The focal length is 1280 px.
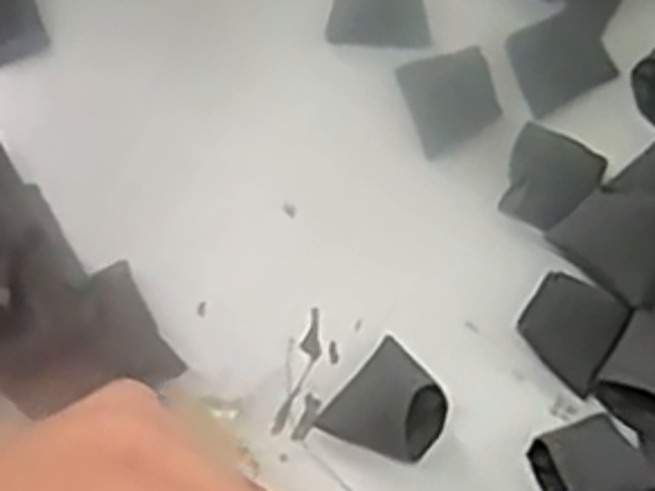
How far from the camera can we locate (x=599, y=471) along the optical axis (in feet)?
1.45

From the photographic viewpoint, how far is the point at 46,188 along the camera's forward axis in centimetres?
49.1

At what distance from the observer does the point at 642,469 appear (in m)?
0.45

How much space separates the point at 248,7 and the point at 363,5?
4.9cm

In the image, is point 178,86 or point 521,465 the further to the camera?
point 178,86

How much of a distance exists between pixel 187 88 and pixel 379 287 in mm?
115

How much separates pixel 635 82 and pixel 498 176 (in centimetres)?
7.8

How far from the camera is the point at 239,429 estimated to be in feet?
1.51

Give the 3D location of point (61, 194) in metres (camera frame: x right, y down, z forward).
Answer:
(-0.103, -0.020, 0.491)

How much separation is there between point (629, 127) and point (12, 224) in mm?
249

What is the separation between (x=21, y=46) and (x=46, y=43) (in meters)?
0.01

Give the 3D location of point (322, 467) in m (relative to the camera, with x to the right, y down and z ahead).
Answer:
(-0.002, 0.079, 0.461)

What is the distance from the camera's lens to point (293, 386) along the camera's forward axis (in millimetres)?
472

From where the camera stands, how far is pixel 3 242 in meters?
0.47

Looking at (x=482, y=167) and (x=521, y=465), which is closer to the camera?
(x=521, y=465)

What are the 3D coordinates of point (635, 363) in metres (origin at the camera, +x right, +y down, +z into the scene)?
(0.110, 0.042, 0.472)

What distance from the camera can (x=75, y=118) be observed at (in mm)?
509

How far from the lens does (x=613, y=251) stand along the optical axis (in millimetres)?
495

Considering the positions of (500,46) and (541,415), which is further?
(500,46)

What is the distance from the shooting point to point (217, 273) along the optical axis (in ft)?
1.60

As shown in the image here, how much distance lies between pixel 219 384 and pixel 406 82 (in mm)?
153
